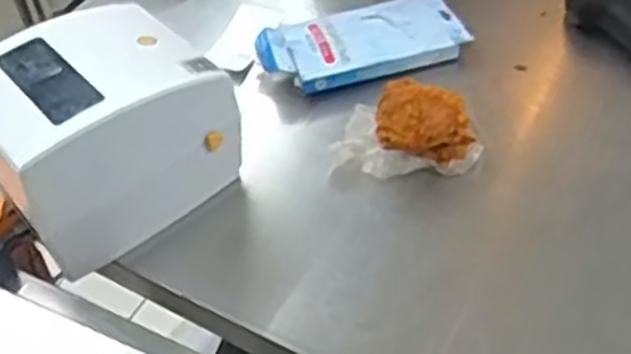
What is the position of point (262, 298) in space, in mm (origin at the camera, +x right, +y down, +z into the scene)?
(-48, 109, 775)

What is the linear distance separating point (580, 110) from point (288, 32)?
33.9 cm

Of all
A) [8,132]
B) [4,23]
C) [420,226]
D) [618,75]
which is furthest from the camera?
[4,23]

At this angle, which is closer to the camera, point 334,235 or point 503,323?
point 503,323

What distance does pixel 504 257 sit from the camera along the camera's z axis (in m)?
0.797

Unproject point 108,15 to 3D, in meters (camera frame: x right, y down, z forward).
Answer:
(-0.209, -0.163, 0.845)

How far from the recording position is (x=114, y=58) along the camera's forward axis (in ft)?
2.583

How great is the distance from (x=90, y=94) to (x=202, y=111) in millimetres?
106

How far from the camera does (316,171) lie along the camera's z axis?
879 millimetres

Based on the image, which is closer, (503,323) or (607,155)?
(503,323)

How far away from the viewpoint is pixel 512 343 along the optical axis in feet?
2.390

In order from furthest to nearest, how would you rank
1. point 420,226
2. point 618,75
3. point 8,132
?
point 618,75, point 420,226, point 8,132

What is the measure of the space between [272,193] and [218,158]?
0.225 feet

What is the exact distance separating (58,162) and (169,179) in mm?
128

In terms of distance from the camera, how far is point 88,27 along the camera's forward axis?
82.3cm

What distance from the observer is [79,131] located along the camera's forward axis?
713 mm

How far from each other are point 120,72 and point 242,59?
0.275 metres

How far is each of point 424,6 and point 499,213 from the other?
0.308 metres

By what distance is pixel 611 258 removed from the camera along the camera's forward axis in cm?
78.7

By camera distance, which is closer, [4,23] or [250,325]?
[250,325]

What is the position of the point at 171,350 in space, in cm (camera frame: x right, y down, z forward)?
(-12.4, 14.9, 74.2)

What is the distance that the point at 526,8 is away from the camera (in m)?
1.032

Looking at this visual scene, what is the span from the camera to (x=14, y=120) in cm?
72.3
